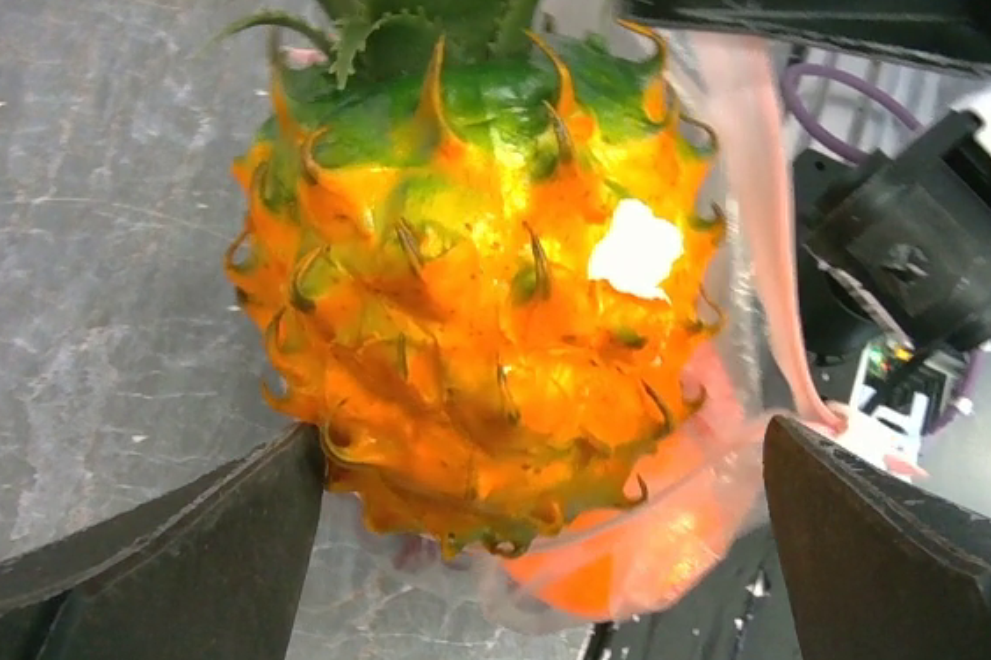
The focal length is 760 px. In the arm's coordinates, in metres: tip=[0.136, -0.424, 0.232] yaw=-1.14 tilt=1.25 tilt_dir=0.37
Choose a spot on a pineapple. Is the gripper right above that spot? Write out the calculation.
Pineapple: pixel (475, 157)
Where the gripper would land: (541, 439)
Gap right in the image: about -0.018 m
Gap up in the image: about 0.033 m
Image right, in the arm's axes = (cos(yaw), sin(yaw)) = (cos(-1.14), sin(-1.14)) = (0.418, -0.909)
Image up, in the arm's axes = (-sin(yaw), cos(yaw)) = (0.909, 0.418)
Move = gap right * image right + gap up * image up = -0.018 * (0.418, -0.909) + 0.033 * (0.909, 0.418) = (0.022, 0.030) m
New position = tip + move = (0.136, -0.424) + (0.022, 0.030) = (0.158, -0.394) m
Distance to move = sqrt(0.022^2 + 0.030^2) = 0.037 m
Lined up (within 0.02 m)? 0.037 >= 0.02, so no
